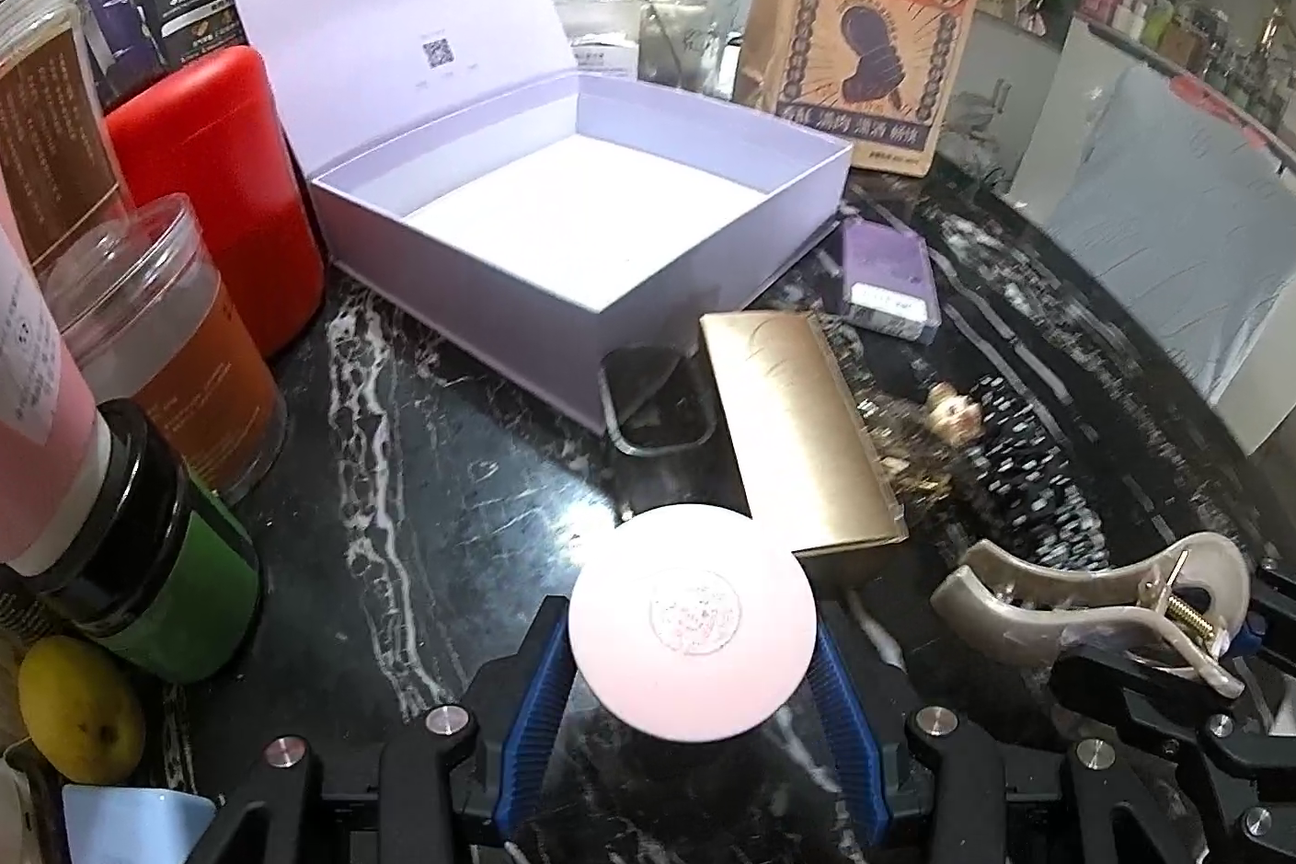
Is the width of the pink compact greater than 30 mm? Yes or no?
yes
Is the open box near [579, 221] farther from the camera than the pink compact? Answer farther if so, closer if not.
farther
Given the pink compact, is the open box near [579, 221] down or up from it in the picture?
up
